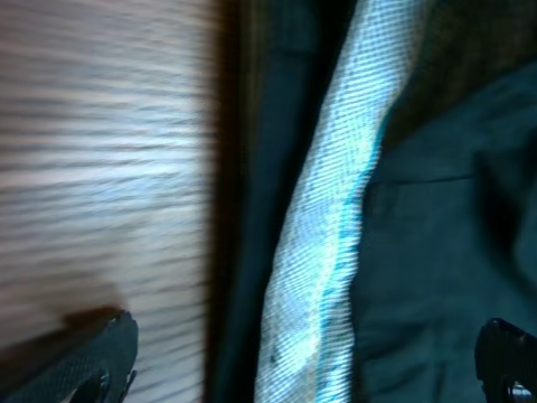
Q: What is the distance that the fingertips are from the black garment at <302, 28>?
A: About 0.086 m straight-line.
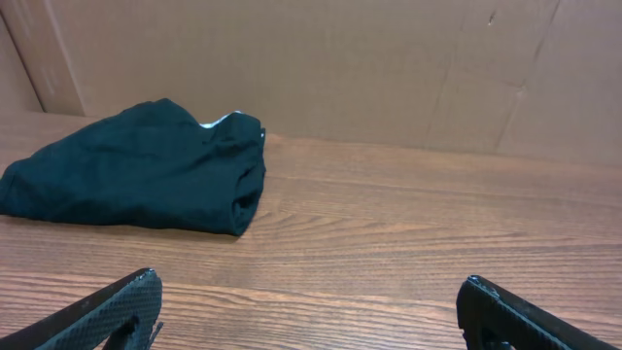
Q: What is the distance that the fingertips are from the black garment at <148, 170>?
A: About 0.354 m straight-line.
